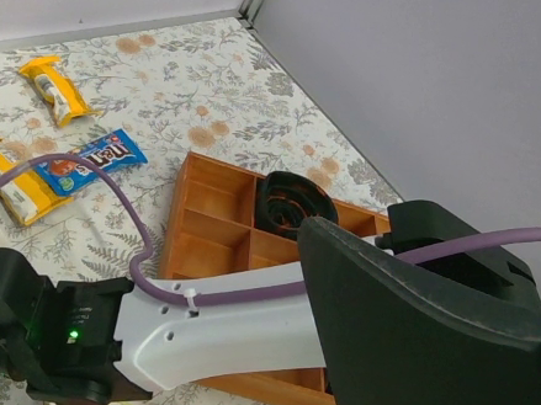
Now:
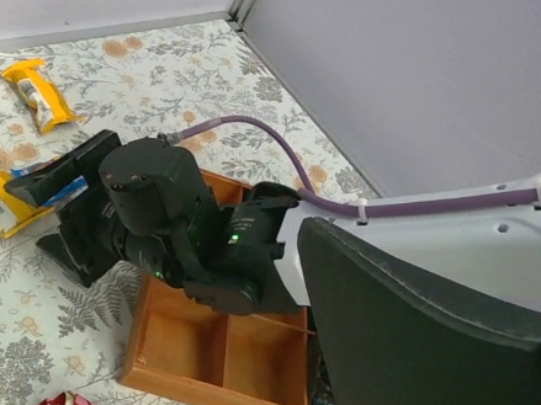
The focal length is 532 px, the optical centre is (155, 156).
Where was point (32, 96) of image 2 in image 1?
[49, 91]
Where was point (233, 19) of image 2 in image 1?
[243, 17]
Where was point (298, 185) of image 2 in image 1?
[312, 175]
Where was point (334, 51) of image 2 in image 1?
[344, 45]
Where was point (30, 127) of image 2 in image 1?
[47, 121]
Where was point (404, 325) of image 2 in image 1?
on the gripper
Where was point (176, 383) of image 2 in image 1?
hidden
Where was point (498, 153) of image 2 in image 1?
[509, 142]
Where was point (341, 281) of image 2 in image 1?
on the gripper
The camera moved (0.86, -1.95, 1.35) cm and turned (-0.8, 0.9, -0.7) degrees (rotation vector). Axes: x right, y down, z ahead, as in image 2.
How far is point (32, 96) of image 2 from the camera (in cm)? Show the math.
In image 1: (49, 91)
Lens distortion: small
Without the rotation = (49, 91) rotated by (0.8, -0.9, 0.7) degrees = (41, 82)
Parallax in y = 82 - 96 = -14 px
Pixels from centre = 82 - 156 = -74 px
Depth = (focal length · move down - pixels from centre · move ahead) / parallax = (532 · (-1.95) - (-74) · 1.35) / (-14) = (-1037.4 - (-99.9)) / (-14) = -937.5 / (-14) = 67.0 cm
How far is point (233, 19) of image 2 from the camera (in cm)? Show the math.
In image 1: (243, 17)
Lens distortion: small
Without the rotation = (243, 17) rotated by (0.8, -0.9, 0.7) degrees = (236, 10)
Parallax in y = 10 - 19 = -9 px, too small to triangulate
Depth by eye ≈ 102.1 cm
